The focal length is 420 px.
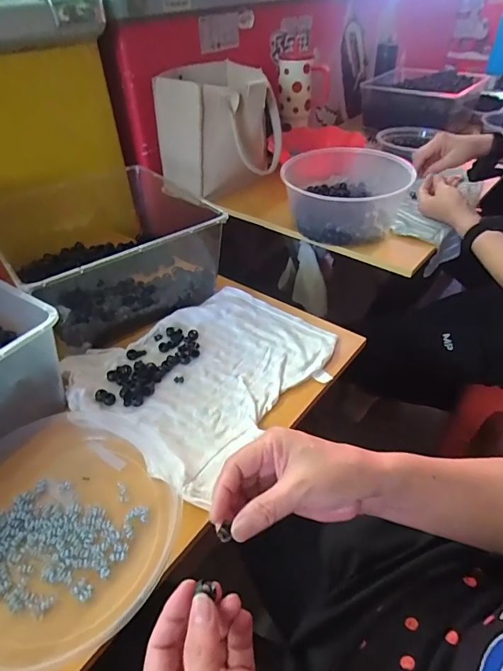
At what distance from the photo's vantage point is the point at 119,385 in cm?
54.8

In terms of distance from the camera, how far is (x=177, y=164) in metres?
0.841

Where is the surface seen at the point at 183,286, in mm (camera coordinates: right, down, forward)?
(-110, -79, 680)

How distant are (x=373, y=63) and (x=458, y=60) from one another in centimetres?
94.8

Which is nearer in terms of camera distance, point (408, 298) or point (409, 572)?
point (409, 572)

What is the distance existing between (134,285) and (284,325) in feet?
0.795

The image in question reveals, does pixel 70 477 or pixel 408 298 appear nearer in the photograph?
pixel 70 477

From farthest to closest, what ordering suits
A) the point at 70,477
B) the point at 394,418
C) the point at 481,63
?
the point at 481,63, the point at 394,418, the point at 70,477

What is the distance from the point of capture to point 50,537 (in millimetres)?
400

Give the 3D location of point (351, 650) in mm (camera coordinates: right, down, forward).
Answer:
(81, 254, 338)

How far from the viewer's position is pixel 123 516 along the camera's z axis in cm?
41.8

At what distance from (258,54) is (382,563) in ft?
3.546

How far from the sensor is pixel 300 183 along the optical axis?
1.002m

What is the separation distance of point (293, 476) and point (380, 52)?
5.162ft

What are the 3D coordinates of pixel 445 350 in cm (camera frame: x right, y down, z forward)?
(35.2, 2.8, 75.8)

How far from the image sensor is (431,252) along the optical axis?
0.709 metres

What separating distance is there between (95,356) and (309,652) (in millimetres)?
422

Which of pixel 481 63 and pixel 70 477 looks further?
pixel 481 63

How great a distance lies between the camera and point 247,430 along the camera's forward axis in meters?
0.481

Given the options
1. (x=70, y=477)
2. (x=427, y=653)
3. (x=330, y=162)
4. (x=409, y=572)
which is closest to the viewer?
(x=427, y=653)

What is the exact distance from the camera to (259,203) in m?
0.873

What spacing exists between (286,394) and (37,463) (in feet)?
0.973

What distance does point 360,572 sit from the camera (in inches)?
16.16
